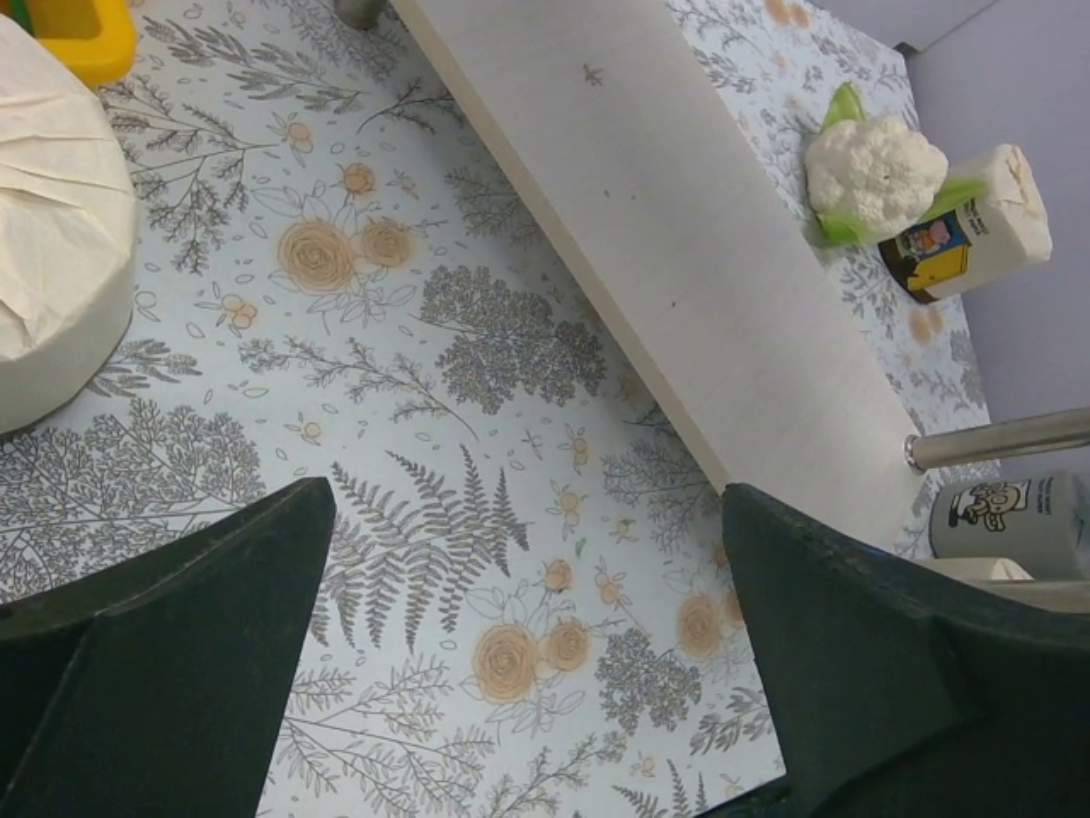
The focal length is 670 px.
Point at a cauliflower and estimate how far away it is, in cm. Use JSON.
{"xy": [876, 174], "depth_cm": 56.8}
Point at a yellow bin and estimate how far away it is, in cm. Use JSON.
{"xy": [89, 34], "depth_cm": 26.2}
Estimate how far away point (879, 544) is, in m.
0.454
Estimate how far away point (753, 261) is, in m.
0.443
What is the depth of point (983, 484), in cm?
60.2
